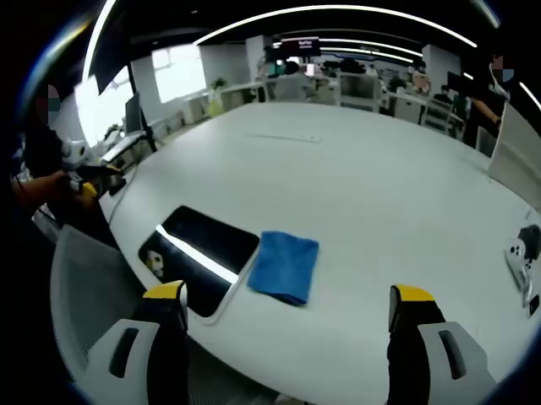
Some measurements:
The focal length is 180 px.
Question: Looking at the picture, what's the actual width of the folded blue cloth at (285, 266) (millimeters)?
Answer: ~82 millimeters

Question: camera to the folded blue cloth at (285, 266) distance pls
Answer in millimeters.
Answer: ~234 millimeters

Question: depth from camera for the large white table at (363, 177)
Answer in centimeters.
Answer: ~37.9 centimeters

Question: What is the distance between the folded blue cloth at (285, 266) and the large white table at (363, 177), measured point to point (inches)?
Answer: ~11.1 inches

